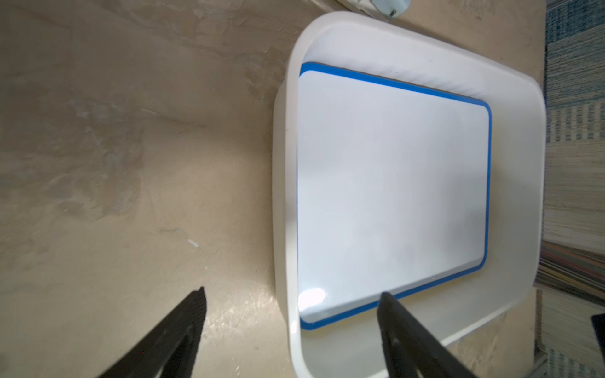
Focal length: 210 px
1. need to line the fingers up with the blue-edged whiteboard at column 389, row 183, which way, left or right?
right
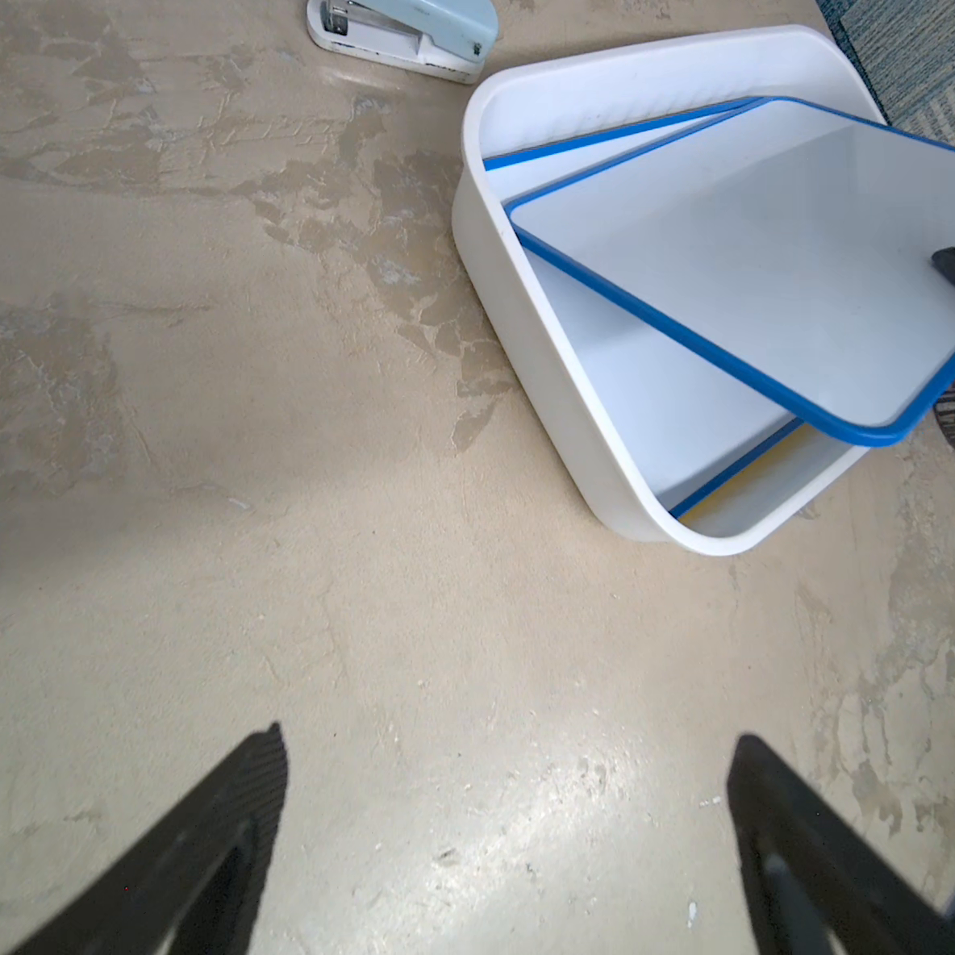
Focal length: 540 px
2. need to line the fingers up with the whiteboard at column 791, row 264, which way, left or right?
right
